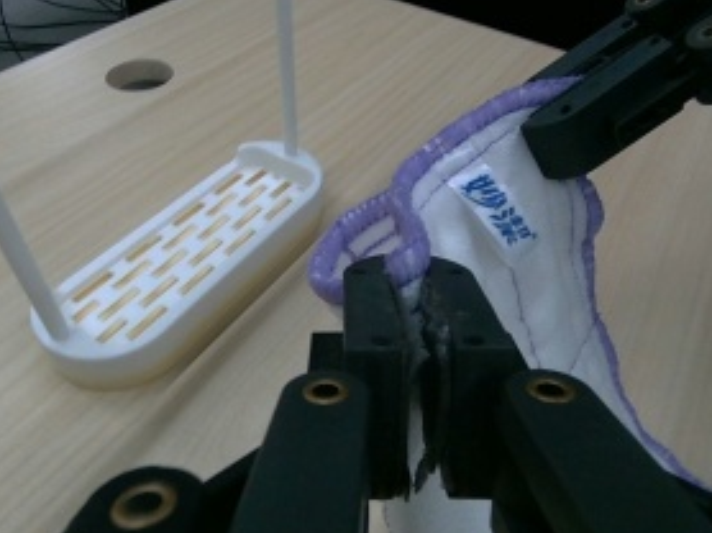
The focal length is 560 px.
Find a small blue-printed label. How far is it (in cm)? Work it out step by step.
Location: (487, 198)
Endpoints: (467, 170), (526, 250)
Size in pixels = √((526 − 467)² + (250 − 170)²) = 99 px
Physical size ≈ 2.4 cm
Distance = focal length × physical size ÷ size in pixels = 560 × 2.4 ÷ 99 = 13.6 cm
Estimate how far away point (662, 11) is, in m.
0.146
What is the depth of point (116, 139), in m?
0.361
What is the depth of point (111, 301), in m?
0.254
